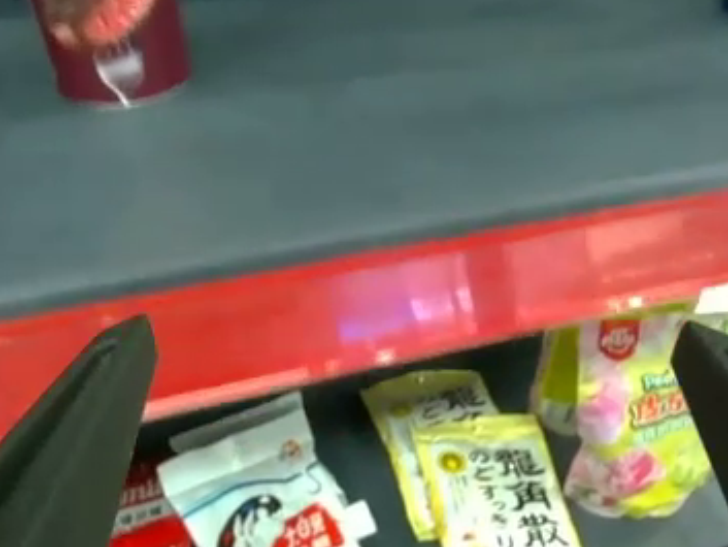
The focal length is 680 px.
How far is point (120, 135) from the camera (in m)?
0.297
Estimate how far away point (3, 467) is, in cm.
9.0
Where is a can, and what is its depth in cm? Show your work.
Position in the image: (114, 34)
Endpoints: (46, 48), (186, 48)
Size in the image = 186 - 46 = 140 px
Physical size: about 6.3 cm
Distance = focal length * physical size / size in the image = 680 * 6.3 / 140 = 30.6 cm
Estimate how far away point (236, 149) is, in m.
0.285
